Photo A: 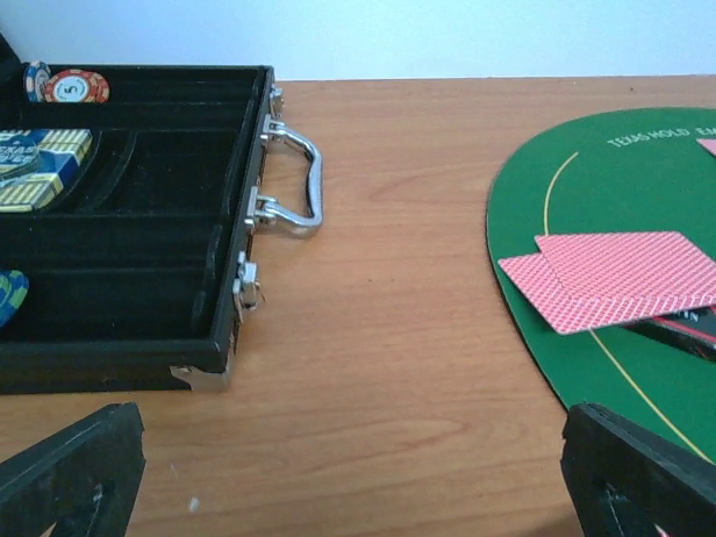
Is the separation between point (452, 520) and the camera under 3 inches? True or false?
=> False
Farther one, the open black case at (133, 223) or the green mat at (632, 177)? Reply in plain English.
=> The green mat is farther.
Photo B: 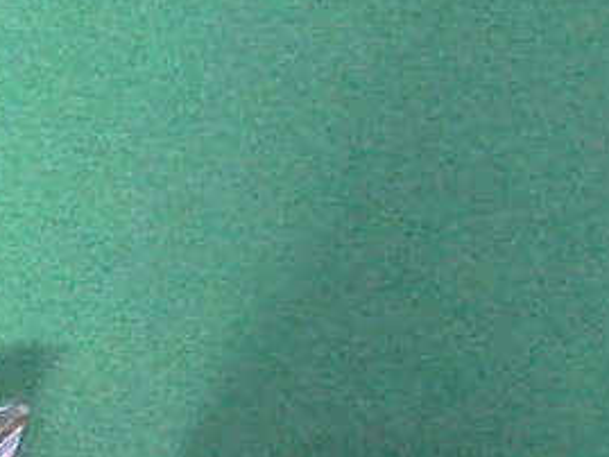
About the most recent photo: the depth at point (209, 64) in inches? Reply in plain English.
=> Looks like 3.9 inches.
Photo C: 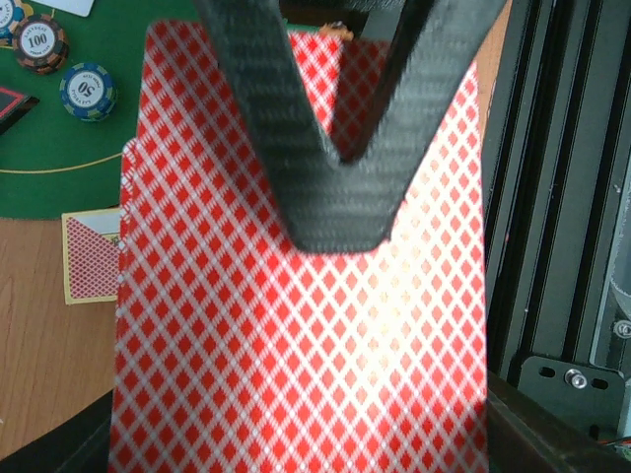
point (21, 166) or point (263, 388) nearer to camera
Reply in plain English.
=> Pretty sure it's point (263, 388).
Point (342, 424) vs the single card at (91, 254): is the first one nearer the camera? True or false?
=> True
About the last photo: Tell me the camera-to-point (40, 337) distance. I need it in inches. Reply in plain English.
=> Approximately 11.3 inches.
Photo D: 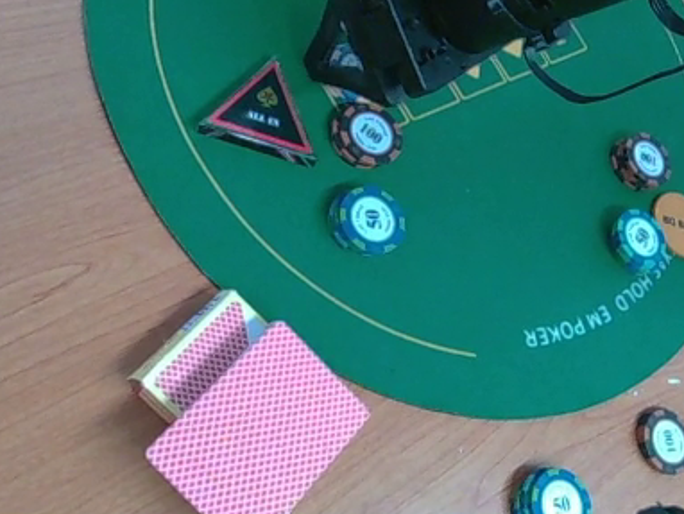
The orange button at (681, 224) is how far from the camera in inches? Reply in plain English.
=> Depth: 20.0 inches.
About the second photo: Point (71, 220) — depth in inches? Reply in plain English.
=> Depth: 4.0 inches.
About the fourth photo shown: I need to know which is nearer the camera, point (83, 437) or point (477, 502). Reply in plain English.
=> Going with point (83, 437).
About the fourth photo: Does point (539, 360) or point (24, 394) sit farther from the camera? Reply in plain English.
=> Point (539, 360) is more distant.
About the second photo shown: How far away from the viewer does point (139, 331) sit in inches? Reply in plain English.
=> Close to 4.0 inches.
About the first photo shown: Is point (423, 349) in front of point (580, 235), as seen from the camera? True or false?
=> True
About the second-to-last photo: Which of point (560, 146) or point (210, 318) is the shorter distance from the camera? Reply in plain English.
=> Point (210, 318) is closer.
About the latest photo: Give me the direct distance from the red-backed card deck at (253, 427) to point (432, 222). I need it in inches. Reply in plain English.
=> Around 7.0 inches.
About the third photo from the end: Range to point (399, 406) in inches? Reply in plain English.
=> Roughly 3.8 inches from the viewpoint.
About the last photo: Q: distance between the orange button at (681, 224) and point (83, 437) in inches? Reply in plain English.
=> Looks like 16.6 inches.
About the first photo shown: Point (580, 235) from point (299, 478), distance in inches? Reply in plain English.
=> About 8.5 inches, straight-line.
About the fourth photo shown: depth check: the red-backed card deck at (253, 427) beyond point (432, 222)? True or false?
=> False
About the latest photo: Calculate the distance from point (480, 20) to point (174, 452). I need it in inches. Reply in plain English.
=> Somewhere around 9.4 inches.
